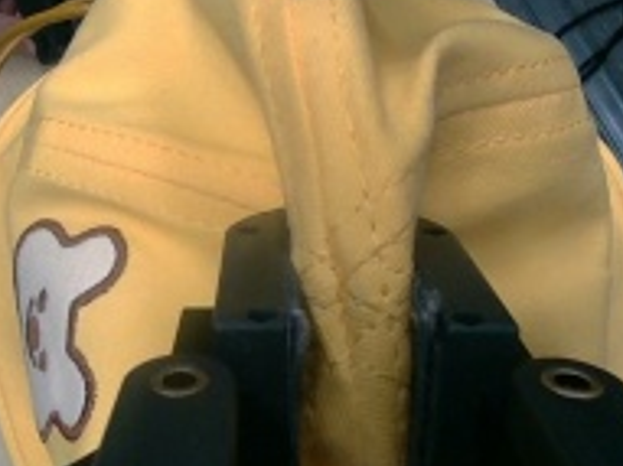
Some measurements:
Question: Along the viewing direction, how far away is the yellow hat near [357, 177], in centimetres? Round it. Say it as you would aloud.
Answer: nine centimetres

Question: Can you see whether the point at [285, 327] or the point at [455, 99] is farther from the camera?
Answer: the point at [455, 99]

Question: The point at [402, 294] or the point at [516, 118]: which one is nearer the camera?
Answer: the point at [402, 294]

